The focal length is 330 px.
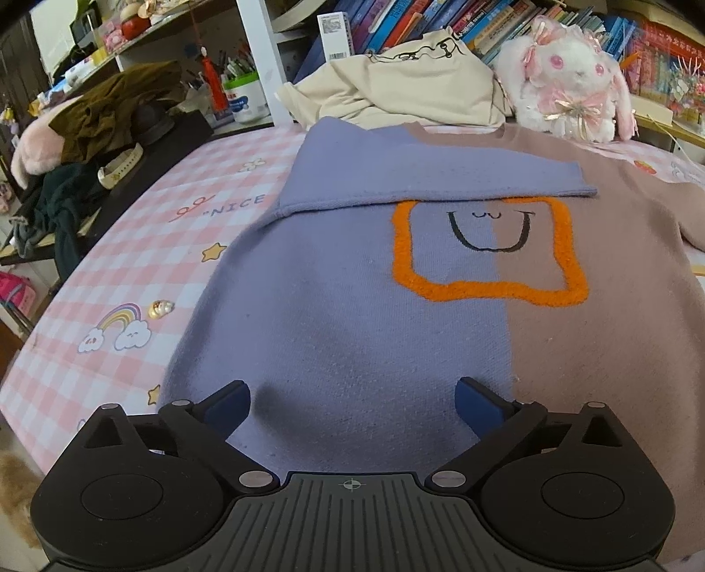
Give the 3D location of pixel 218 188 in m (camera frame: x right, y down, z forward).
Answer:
(-0.173, -0.148, 0.378)

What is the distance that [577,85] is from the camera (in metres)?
0.279

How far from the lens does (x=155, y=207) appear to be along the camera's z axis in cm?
39.4

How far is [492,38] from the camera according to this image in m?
0.383

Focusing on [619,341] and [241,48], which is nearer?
[619,341]

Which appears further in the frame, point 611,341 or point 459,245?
point 459,245

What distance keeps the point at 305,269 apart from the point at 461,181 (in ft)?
0.517

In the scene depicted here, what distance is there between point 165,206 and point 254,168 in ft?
0.444

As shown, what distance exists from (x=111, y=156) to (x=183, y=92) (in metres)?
0.248

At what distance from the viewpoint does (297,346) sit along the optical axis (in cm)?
18.7

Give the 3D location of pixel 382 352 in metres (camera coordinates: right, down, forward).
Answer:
(0.015, 0.026, 0.175)

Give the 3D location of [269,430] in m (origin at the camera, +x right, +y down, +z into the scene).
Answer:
(-0.043, 0.065, 0.156)

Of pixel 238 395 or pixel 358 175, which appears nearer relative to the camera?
pixel 238 395

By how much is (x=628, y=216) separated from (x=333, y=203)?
0.890 ft

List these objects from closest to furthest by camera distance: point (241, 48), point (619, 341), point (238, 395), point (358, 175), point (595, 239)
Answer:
point (238, 395) < point (619, 341) < point (595, 239) < point (358, 175) < point (241, 48)

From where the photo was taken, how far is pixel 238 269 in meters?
0.245

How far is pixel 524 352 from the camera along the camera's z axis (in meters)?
0.157

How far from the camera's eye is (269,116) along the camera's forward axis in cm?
57.8

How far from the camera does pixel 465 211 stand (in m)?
0.238

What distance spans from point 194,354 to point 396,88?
43.5 cm

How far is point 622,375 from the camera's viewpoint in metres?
0.133

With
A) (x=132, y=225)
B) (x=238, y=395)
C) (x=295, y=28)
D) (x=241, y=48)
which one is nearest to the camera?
(x=238, y=395)

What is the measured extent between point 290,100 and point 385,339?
0.429 m
